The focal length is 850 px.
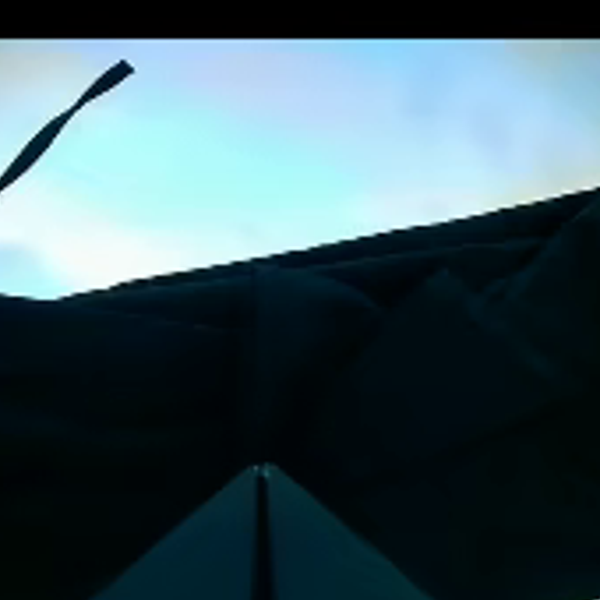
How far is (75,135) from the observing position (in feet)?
1.471

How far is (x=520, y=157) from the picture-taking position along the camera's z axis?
50.0 centimetres

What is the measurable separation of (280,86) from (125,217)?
11.8 centimetres

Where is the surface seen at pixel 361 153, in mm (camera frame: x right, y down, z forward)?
(34, -81, 481)

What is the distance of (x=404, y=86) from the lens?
49.8 centimetres

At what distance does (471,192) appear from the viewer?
1.601 feet

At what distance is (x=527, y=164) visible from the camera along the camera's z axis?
50.0 cm

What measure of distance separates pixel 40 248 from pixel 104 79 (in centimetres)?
10.3

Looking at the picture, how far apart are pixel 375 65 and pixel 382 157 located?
0.186 feet

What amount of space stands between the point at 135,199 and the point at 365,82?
150 millimetres

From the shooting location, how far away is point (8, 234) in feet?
1.393

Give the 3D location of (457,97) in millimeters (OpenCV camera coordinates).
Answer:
(90, -117, 503)

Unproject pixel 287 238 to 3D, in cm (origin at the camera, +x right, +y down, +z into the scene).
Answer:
(-0.7, -3.3, 45.9)

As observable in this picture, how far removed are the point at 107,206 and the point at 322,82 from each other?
14.3cm

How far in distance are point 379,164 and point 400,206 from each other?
2.7cm

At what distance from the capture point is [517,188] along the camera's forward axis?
0.496m

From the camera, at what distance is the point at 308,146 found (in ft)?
1.559

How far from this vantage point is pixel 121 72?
465 millimetres
